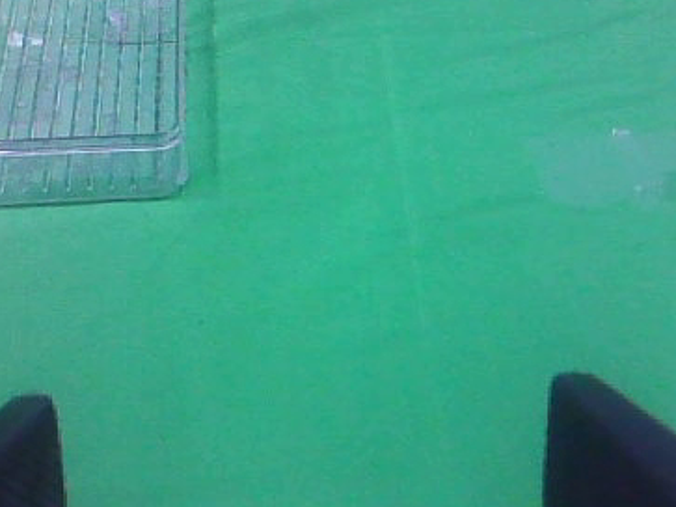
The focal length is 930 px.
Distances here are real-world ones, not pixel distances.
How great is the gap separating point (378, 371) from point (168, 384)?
90 millimetres

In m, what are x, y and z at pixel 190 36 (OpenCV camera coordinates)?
(-0.086, -0.126, 0.533)

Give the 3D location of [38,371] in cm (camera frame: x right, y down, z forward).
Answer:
(-12.8, 5.1, 39.6)

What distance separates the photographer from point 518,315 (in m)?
0.43

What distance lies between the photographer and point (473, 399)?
39.9 cm

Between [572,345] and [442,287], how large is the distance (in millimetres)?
62

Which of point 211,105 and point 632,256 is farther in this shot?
point 211,105

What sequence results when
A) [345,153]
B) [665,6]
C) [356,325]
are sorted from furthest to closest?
[665,6] → [345,153] → [356,325]

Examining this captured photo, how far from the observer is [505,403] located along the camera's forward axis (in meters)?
0.40

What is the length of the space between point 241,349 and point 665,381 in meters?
0.18

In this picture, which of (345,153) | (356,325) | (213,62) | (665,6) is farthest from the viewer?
(665,6)

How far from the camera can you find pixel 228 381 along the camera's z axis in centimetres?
39.8

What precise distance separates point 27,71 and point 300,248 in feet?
0.64

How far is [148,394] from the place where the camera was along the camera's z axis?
39.3cm

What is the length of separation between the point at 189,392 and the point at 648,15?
0.36 meters

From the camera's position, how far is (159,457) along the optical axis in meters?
0.38

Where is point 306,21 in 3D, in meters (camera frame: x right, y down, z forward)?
(-0.019, -0.138, 0.546)

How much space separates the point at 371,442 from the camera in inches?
15.14

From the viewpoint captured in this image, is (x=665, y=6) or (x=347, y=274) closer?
(x=347, y=274)

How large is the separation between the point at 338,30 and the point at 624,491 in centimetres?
46.9

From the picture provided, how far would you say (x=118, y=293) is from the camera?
0.42 m

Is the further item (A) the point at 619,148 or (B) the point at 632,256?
(A) the point at 619,148

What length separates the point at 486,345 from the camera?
416 millimetres
